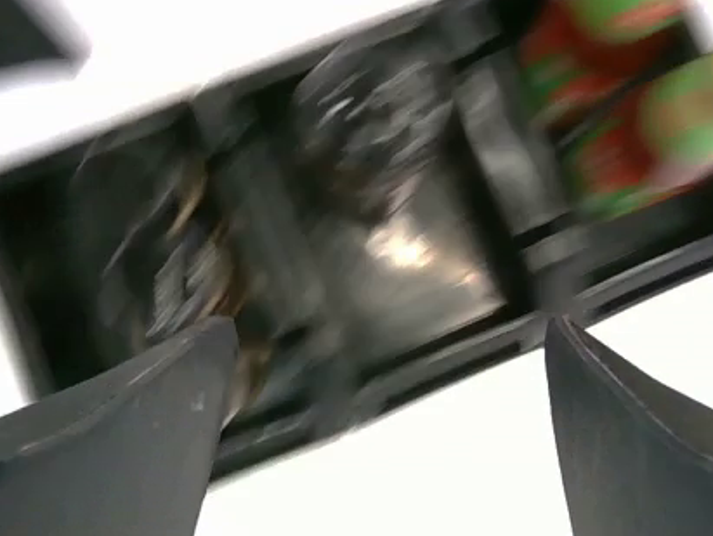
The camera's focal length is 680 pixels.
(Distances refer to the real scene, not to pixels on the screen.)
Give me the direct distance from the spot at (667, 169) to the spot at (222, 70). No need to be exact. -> The distance is about 10in.
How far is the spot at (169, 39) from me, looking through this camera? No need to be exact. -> About 16in from the camera.
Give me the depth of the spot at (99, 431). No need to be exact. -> Depth: 4in.
